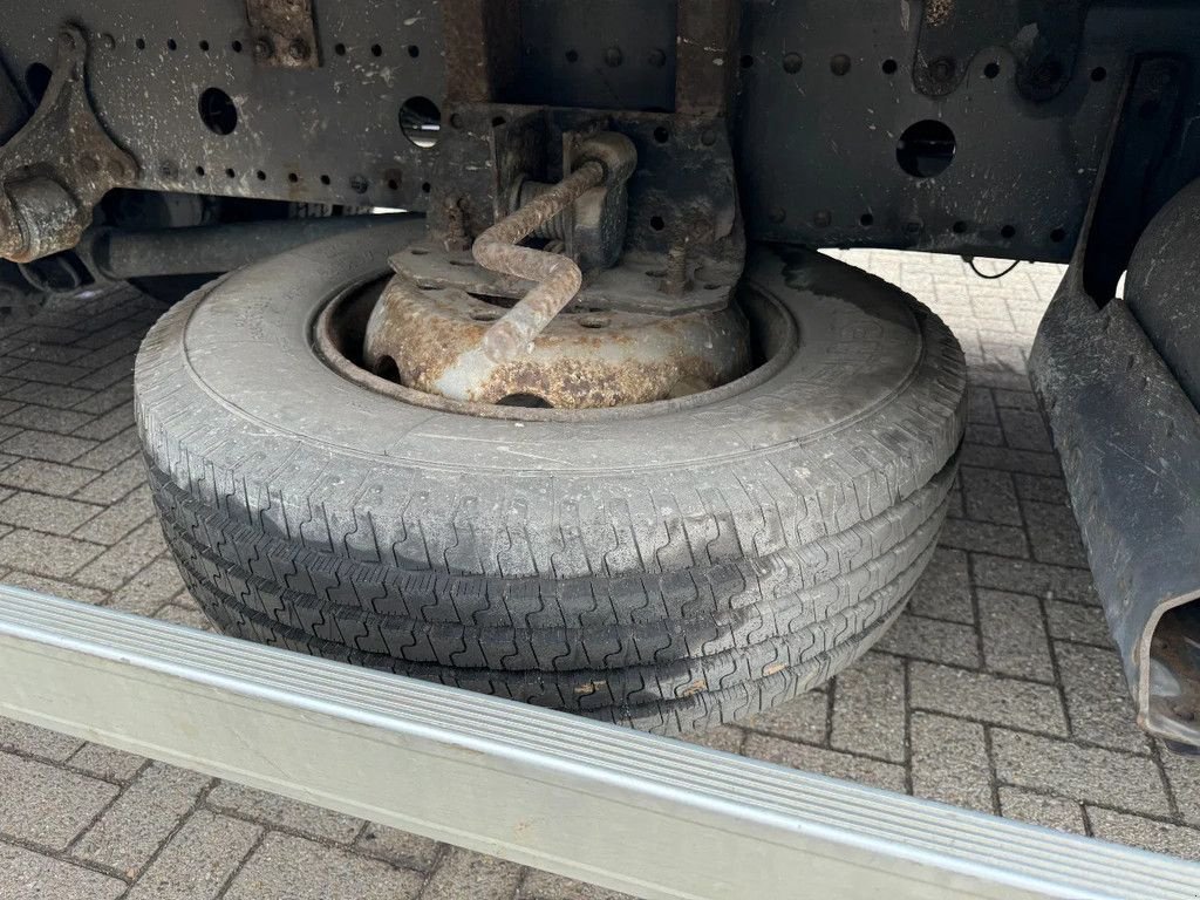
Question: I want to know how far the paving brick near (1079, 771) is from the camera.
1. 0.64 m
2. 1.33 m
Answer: 2. 1.33 m

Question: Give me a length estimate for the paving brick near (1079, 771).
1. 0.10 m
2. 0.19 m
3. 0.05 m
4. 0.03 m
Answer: 2. 0.19 m

